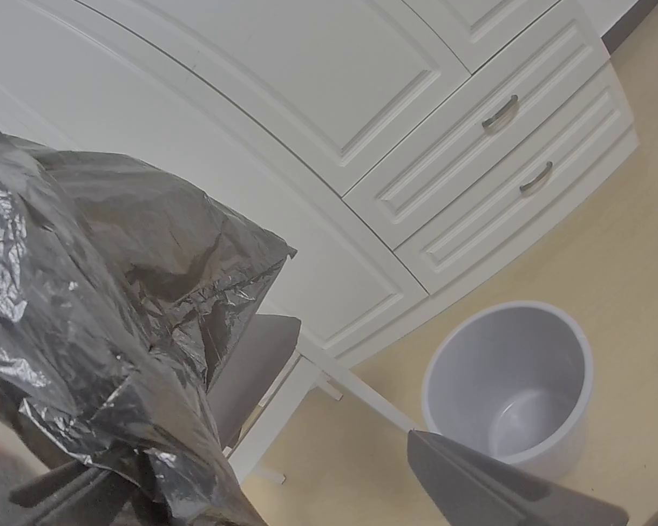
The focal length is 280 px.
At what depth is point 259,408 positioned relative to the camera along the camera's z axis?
0.36 meters

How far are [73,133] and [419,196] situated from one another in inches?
35.59

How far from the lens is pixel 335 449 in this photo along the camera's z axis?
2.263ft

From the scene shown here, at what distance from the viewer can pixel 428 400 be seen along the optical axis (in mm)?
367

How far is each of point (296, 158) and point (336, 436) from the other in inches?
29.44

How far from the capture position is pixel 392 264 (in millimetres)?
728

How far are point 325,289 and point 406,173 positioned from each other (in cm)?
35.5

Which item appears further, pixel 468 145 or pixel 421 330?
pixel 421 330

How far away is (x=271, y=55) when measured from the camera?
19.93 inches

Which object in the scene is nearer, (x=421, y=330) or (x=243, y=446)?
(x=243, y=446)

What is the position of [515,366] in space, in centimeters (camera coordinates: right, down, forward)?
(32.7, 16.5, 42.8)

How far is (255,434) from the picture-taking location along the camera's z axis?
34.5cm

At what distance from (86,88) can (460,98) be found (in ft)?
2.86

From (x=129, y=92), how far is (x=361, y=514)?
3.673 ft

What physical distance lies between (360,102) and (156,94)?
0.45 m

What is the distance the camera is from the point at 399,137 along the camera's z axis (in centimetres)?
58.9

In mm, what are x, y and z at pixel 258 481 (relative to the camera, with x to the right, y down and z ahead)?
(-217, 749, 767)

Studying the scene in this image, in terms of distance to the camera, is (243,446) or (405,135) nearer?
(243,446)

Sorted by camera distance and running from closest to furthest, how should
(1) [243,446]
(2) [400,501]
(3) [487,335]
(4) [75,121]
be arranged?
(1) [243,446] → (3) [487,335] → (2) [400,501] → (4) [75,121]

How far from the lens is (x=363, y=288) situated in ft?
2.50

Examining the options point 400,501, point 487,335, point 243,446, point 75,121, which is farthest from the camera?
point 75,121

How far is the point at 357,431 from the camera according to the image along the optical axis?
69.1 centimetres

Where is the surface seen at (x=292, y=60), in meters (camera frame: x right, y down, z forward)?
(-0.057, -0.417, 0.514)
